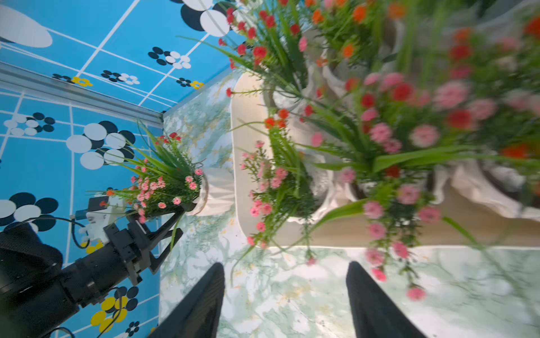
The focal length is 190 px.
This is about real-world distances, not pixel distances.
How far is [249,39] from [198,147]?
1.141 feet

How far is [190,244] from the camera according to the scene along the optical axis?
451 millimetres

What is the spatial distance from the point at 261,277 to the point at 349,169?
0.933 ft

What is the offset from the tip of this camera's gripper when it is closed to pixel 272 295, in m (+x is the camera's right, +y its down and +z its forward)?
(-0.015, 0.153, 0.222)

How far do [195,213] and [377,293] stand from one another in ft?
1.11

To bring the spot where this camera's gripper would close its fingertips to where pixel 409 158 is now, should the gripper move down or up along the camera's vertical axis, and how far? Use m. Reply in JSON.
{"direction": "up", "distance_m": 0.054}

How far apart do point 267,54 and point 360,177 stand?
146mm

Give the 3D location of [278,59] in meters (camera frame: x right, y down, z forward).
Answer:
(-0.002, -0.104, 0.199)

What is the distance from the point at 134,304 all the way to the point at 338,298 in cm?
60.4

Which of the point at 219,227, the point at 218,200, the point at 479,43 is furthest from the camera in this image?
the point at 219,227

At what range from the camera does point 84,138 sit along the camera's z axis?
52.7cm

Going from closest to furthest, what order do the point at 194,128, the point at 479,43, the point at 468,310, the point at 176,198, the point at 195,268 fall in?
the point at 479,43 → the point at 468,310 → the point at 176,198 → the point at 195,268 → the point at 194,128

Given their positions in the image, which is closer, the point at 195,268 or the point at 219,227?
the point at 219,227

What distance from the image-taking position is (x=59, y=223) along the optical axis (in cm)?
46.6

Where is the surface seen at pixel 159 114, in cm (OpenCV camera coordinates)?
(-43.3, -17.1, 67.6)

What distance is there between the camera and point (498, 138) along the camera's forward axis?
3.97 inches

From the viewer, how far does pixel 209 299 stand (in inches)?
3.08

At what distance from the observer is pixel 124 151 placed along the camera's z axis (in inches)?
23.49

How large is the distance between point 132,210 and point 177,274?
9.86 inches

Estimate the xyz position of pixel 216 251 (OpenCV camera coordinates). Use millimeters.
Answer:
(-136, 171, 401)

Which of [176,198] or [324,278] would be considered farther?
[176,198]

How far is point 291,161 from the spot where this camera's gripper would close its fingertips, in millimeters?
94

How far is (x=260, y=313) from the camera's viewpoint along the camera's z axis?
32.5cm

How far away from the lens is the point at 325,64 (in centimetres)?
15.9

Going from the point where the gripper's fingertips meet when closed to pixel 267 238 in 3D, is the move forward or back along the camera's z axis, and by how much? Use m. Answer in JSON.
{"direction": "forward", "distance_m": 0.079}

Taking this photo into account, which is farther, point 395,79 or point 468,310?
point 468,310

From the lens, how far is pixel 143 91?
0.56m
